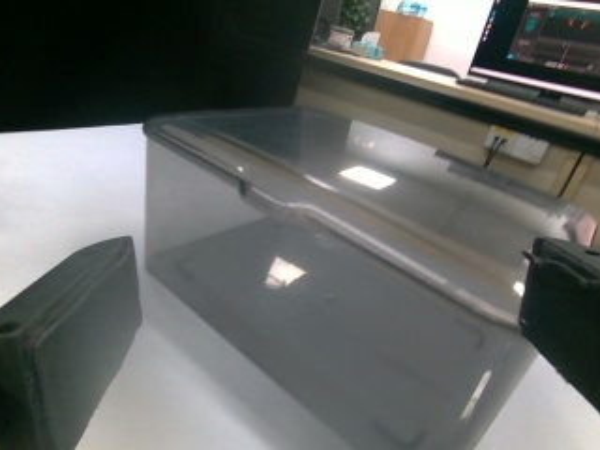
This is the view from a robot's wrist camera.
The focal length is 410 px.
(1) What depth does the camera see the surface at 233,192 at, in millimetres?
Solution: Somewhere near 198 millimetres.
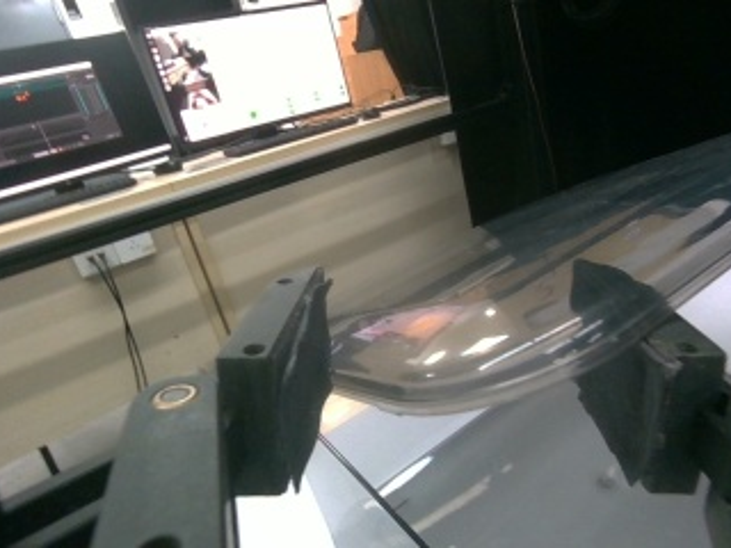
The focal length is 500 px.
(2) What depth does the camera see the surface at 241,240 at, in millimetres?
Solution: Somewhere near 1401 millimetres.
